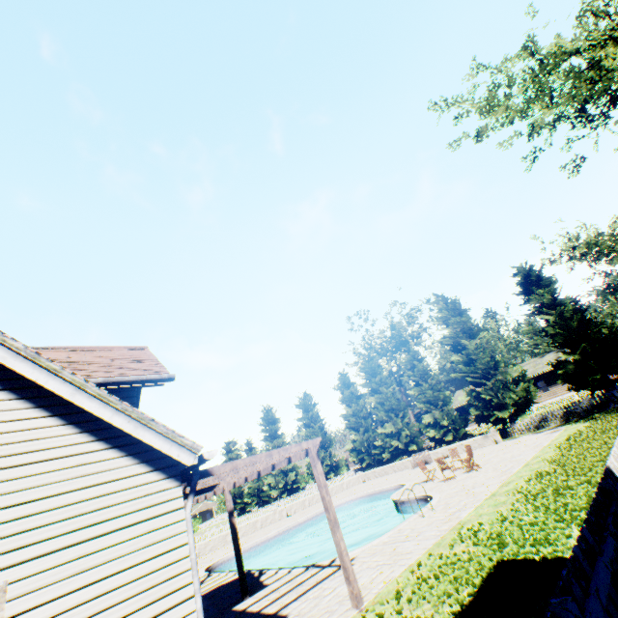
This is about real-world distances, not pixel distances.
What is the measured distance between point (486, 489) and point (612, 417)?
1097cm

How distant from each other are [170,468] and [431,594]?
5243 mm

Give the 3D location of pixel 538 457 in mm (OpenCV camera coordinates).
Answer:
(10298, 6656, 13875)

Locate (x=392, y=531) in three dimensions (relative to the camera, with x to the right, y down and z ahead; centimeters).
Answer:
(276, 737, 1023)

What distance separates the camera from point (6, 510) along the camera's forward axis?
3963 millimetres

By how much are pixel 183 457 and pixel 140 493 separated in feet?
2.55

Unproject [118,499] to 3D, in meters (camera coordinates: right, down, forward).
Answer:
(-2.88, 2.88, 4.67)

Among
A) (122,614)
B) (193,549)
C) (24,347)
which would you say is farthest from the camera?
(193,549)

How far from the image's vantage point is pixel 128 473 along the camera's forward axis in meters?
4.91

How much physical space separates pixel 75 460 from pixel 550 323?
2953 centimetres

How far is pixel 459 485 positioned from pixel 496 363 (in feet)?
54.6

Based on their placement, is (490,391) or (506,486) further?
(490,391)

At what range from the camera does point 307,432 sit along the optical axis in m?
39.6

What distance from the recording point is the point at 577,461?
10.7 metres

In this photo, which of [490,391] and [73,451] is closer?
[73,451]

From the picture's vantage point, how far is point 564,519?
671 centimetres

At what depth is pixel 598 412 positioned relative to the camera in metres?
20.0

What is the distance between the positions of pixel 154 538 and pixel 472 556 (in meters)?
6.32

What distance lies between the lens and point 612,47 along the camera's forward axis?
52.1 ft

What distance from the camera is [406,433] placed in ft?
103

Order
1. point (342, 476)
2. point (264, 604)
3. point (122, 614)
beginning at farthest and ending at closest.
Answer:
point (342, 476) > point (264, 604) > point (122, 614)

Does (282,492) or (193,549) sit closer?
(193,549)

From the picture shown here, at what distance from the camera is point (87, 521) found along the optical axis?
14.3 feet
